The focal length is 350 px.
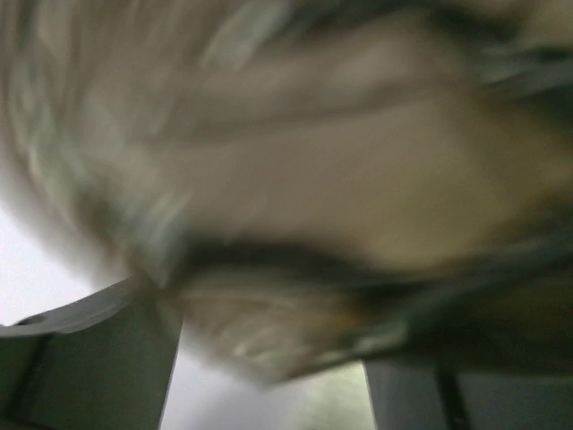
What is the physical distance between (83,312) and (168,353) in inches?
2.09

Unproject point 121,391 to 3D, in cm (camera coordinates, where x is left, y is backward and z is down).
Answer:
(4.4, -9.2, 4.6)

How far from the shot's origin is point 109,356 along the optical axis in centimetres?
8.1

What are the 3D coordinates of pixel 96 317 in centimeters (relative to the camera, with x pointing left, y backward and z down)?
(4.2, -7.8, 2.2)

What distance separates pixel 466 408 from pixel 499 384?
0.010 m

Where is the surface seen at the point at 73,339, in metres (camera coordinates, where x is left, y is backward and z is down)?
(0.043, -0.071, 0.025)

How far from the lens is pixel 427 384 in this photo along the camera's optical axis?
75 mm

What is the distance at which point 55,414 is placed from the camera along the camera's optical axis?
7.0 centimetres

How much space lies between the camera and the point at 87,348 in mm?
76

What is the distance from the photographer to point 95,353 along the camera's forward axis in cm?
7.5

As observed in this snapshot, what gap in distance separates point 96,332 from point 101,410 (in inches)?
0.75

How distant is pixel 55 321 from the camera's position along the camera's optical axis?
74mm

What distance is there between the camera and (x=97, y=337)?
0.076m

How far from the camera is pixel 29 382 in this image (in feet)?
0.188

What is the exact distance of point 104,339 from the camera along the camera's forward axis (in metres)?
0.079

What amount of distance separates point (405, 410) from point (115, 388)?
7.0cm
